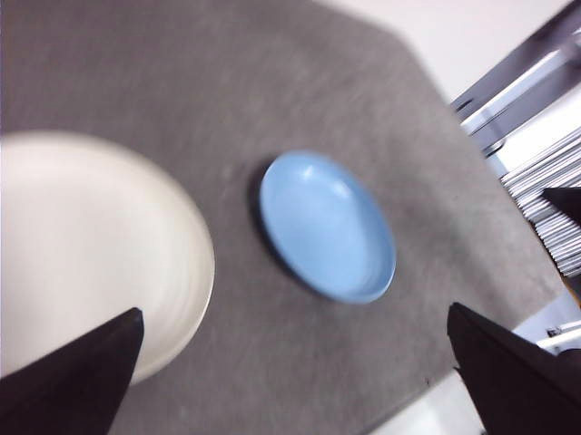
Prompt: does the gripper need to shift left to line up with the white plate at (86, 255)
A) No
B) Yes
Response: B) Yes

Prompt: If the hand keeps moving straight where it points, how far until the fingertips are level with the white plate at (86, 255)?
A) 1775 mm
B) 184 mm
C) 392 mm
D) 834 mm
Response: B) 184 mm

